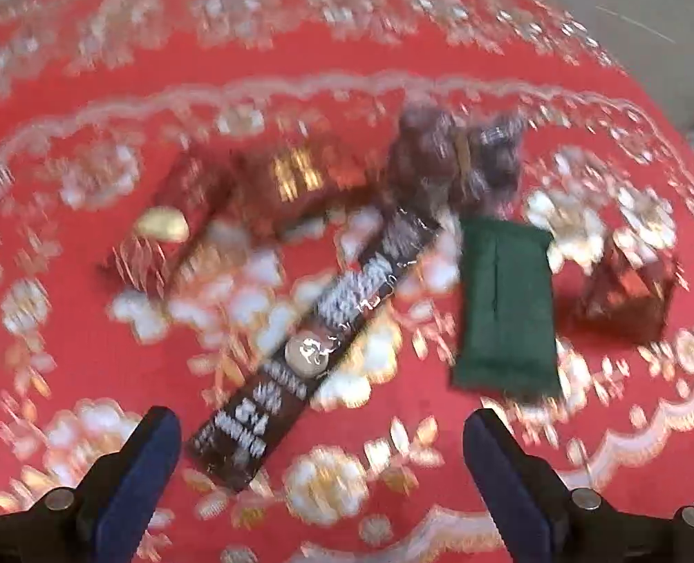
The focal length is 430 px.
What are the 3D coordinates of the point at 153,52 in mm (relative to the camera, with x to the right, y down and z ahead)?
(-138, -170, 255)

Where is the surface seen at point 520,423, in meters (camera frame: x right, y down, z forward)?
(0.077, 0.061, 0.167)

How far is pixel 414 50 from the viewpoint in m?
0.298

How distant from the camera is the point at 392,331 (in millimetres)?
179

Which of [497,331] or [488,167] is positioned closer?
[497,331]

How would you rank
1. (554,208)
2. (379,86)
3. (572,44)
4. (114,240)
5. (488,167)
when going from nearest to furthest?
(114,240)
(488,167)
(554,208)
(379,86)
(572,44)

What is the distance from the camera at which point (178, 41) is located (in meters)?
0.266

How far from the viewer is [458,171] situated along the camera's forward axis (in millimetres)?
198

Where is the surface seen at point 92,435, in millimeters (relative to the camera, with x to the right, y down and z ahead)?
(-98, 60, 135)

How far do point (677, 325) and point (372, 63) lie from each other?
0.275 metres

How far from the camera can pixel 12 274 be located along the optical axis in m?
0.160

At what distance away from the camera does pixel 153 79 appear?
23.9 centimetres

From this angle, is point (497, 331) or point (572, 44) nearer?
point (497, 331)

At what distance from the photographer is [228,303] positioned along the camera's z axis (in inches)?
6.80

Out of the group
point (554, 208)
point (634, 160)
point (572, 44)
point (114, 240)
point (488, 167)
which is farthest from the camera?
point (572, 44)

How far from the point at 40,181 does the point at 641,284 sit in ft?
1.057

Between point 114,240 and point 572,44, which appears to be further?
point 572,44

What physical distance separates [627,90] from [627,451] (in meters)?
0.383

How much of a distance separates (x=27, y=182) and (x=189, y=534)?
20.4cm

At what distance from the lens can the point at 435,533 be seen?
5.53 inches

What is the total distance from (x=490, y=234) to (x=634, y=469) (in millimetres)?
144

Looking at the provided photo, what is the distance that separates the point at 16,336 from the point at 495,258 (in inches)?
8.95

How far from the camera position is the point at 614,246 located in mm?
180
